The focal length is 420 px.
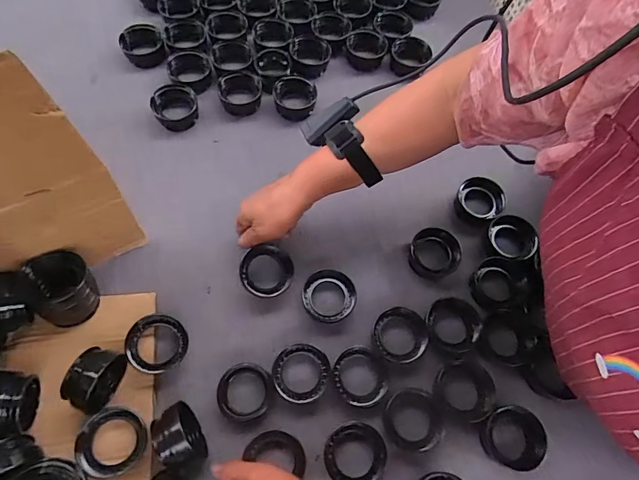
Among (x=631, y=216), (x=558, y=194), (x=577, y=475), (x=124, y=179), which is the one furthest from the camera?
(x=124, y=179)

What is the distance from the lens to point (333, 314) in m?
0.54

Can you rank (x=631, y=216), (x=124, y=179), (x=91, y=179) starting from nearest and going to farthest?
(x=631, y=216) → (x=91, y=179) → (x=124, y=179)

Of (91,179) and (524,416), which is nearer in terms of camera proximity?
(91,179)

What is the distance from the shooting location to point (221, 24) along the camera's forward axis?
2.390ft

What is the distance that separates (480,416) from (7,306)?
22.22 inches

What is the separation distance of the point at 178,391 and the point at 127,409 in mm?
59

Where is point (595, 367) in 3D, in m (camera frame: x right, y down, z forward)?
(0.197, 0.091, 0.299)

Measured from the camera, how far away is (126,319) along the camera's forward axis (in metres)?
0.53

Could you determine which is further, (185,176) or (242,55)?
(242,55)

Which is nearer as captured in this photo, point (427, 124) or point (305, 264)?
point (427, 124)

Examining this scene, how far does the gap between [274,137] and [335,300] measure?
296mm

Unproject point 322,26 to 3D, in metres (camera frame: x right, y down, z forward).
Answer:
(0.006, -0.375, 0.737)

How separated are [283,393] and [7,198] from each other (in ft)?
1.15

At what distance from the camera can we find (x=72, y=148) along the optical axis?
375 millimetres

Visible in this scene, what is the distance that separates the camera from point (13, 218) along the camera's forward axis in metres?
0.43

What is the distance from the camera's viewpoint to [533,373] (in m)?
0.54

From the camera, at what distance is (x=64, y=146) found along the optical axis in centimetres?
36.7

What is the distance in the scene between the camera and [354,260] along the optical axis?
589mm

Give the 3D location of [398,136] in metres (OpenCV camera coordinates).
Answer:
(0.085, -0.113, 0.454)

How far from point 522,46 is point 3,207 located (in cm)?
48.2

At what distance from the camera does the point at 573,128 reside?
29.1cm

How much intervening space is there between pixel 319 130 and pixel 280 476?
14.67 inches
